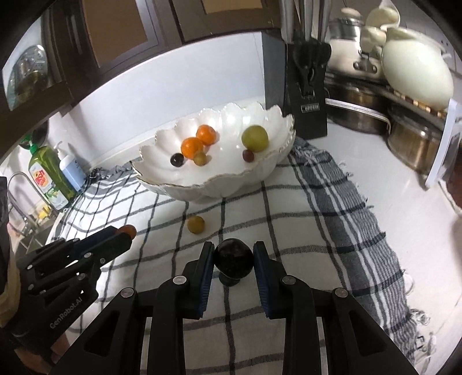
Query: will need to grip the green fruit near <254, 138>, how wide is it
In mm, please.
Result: ~46 millimeters
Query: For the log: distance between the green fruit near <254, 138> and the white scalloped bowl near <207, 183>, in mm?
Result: ~147 millimeters
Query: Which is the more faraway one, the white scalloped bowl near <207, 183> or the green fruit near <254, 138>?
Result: The green fruit
